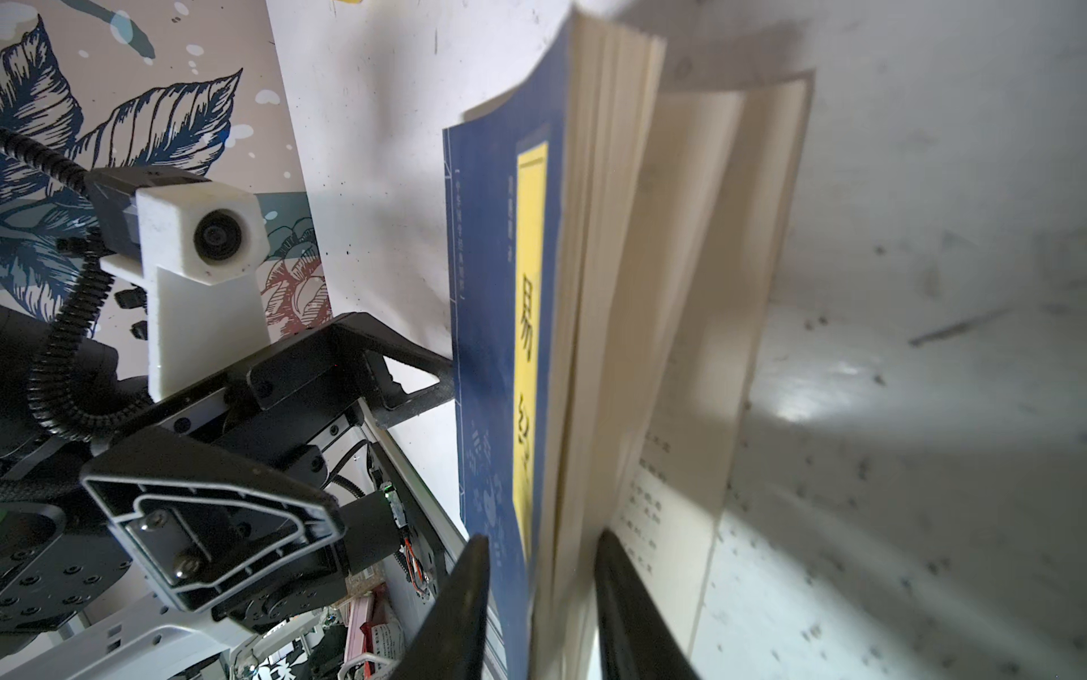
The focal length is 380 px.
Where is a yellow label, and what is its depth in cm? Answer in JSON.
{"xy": [534, 159], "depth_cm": 7.4}
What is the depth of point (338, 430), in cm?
22.4
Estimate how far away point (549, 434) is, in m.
0.08
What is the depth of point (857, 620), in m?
0.08
